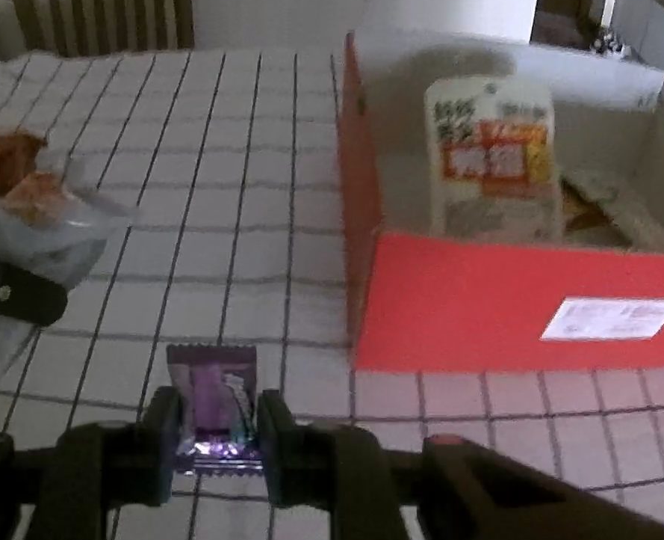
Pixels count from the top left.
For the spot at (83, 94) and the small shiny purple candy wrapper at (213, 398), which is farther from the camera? spot at (83, 94)
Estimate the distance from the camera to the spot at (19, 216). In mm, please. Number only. 168
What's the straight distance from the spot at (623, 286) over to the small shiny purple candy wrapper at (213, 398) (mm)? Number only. 206
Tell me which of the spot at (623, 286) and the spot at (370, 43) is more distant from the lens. spot at (370, 43)
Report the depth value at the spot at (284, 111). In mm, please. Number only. 483
